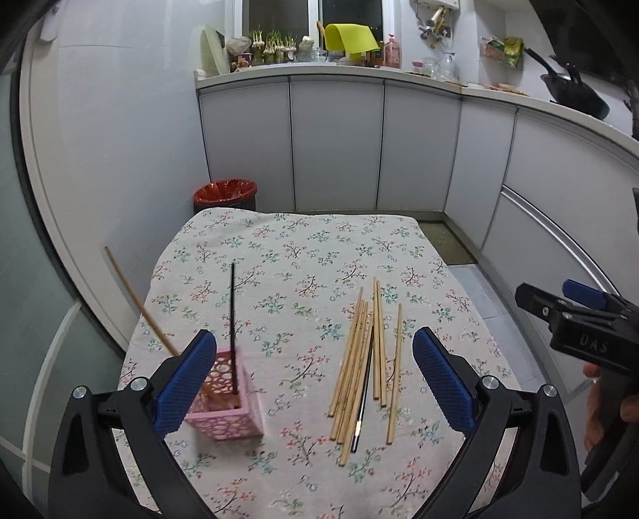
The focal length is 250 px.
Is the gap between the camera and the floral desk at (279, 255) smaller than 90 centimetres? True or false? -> true
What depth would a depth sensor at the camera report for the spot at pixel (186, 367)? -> around 7.9 centimetres
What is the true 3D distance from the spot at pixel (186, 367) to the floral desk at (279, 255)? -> around 43.8 centimetres
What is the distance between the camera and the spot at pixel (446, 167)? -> around 104.6 centimetres
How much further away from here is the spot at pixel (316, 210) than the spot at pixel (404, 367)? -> around 86.9 centimetres
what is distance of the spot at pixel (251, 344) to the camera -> around 34.7 centimetres
